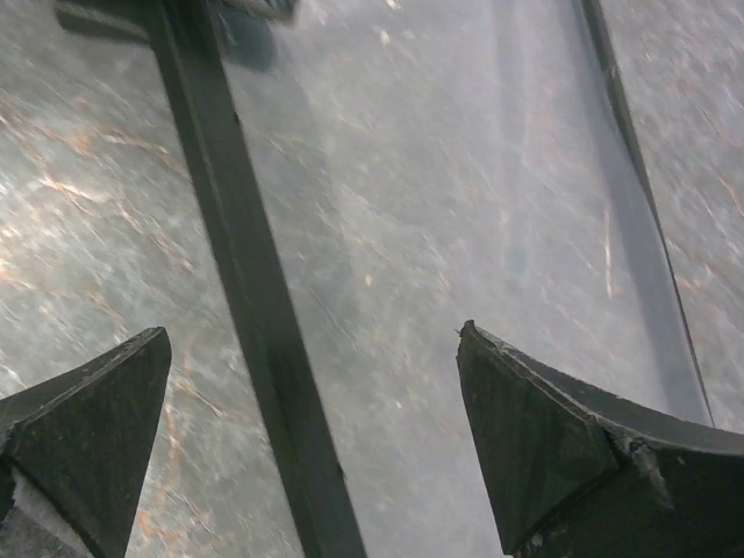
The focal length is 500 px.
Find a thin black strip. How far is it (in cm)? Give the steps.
Location: (264, 302)
Opposite edges: (224, 288), (281, 271)
Size in the image = √((281 − 224)² + (288 − 271)²) = 59 px
True size ≈ 3.4 cm
Depth = focal length × true size / size in the image = 500 × 3.4 / 59 = 28.8 cm
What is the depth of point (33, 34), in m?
0.268
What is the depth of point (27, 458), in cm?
7.6
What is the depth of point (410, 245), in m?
0.321
